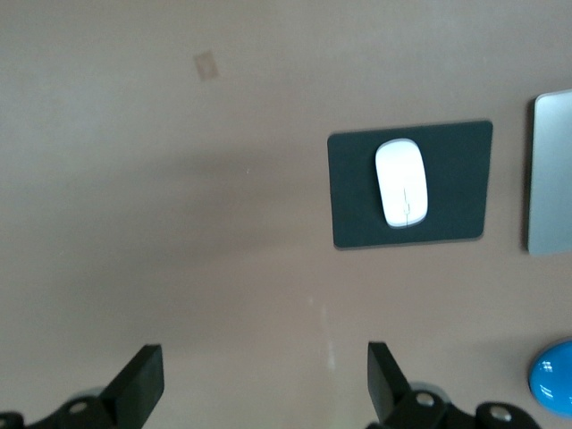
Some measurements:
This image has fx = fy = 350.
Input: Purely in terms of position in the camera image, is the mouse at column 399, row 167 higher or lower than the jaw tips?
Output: higher
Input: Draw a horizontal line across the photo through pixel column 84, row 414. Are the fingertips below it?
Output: no
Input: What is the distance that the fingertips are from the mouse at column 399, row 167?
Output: approx 332 mm
